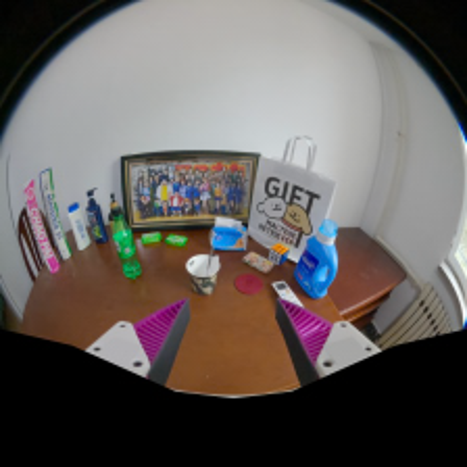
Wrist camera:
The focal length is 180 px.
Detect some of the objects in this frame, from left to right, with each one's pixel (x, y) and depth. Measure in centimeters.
1. dark blue pump bottle: [94, 213]; 58.1 cm
2. green soda bottle: [121, 234]; 44.4 cm
3. green small box: [146, 238]; 70.0 cm
4. green small box: [176, 240]; 70.8 cm
5. framed group photo: [184, 188]; 75.3 cm
6. paper cup: [203, 272]; 54.3 cm
7. blue tissue pack: [224, 238]; 70.8 cm
8. red round coaster: [247, 284]; 57.0 cm
9. white remote control: [282, 288]; 55.5 cm
10. white gift bag: [290, 203]; 62.4 cm
11. blue detergent bottle: [315, 267]; 50.7 cm

